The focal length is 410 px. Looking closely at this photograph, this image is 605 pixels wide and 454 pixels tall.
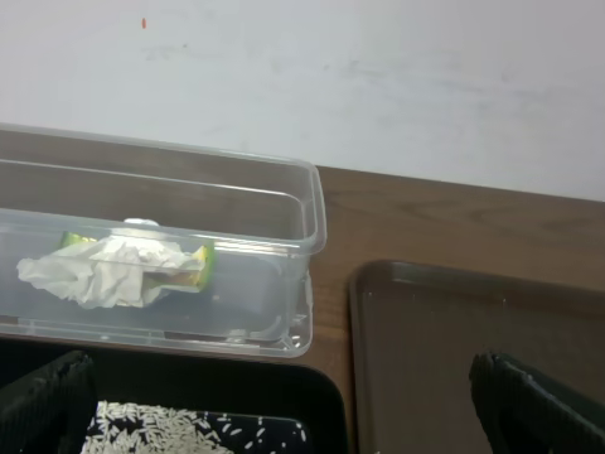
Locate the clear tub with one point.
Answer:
(305, 216)

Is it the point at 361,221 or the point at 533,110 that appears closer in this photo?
the point at 361,221

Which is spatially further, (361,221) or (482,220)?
(482,220)

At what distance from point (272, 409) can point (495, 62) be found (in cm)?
53.1

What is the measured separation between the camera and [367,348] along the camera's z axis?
1.054 feet

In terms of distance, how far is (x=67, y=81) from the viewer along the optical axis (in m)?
0.548

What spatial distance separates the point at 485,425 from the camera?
0.288ft

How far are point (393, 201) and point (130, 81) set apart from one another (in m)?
0.396

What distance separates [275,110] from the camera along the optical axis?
1.904 feet

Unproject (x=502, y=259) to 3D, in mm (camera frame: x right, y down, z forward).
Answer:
(224, 36, 469)

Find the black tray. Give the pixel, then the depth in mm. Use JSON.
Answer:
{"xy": [192, 377], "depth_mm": 246}

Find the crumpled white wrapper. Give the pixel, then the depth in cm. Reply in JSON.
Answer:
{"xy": [116, 267], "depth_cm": 26.5}

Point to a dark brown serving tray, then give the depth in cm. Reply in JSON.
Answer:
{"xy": [482, 341], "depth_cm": 34.9}

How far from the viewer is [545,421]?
0.069 meters

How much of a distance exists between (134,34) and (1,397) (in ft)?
1.844

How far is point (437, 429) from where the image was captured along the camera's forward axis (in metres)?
0.270

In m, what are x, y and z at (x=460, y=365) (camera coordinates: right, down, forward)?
(0.122, 0.107, 0.322)

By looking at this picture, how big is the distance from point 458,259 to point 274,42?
35.6cm

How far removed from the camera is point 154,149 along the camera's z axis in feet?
1.127

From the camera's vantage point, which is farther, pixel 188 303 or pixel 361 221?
pixel 361 221

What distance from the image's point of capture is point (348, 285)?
375 millimetres
